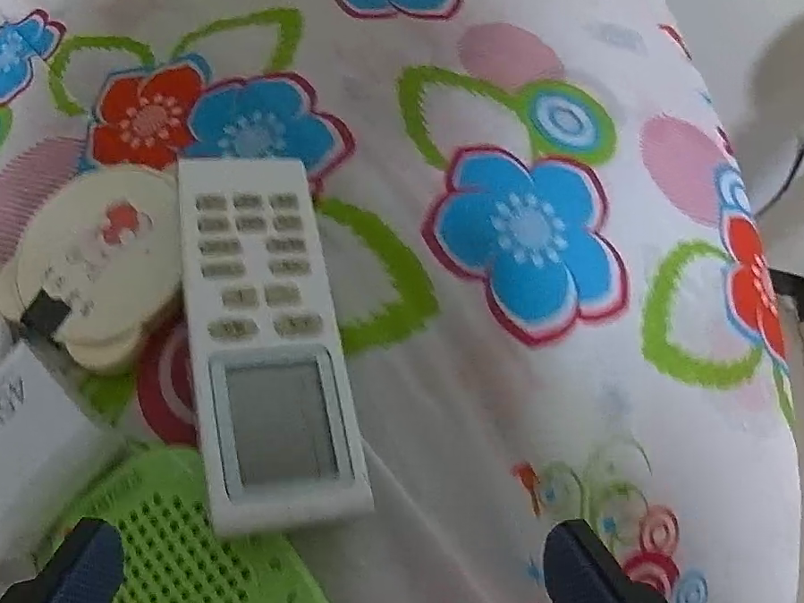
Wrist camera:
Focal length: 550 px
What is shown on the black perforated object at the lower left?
The perforated object at the lower left is green, not black.
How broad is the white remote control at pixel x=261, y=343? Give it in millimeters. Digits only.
43
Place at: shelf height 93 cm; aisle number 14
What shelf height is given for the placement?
93 cm
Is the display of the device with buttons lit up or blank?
The display appears blank.
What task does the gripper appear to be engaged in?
The gripper appears to be positioned to handle the items lying on the floral fabric, though the exact task is not certain.
